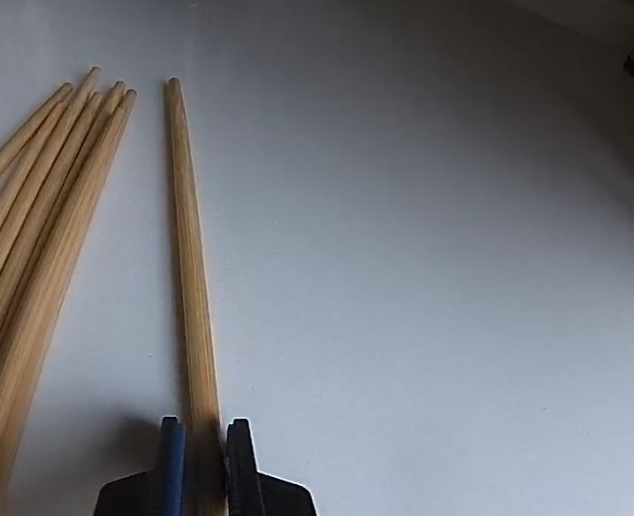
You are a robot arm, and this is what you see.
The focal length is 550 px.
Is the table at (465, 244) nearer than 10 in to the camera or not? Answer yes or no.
yes
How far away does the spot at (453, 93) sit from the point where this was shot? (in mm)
244 mm
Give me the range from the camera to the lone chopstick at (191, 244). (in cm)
15.5 cm
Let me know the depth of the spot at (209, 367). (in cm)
13.4 cm
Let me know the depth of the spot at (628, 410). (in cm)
15.8 cm
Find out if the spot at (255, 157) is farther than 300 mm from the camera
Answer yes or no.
no
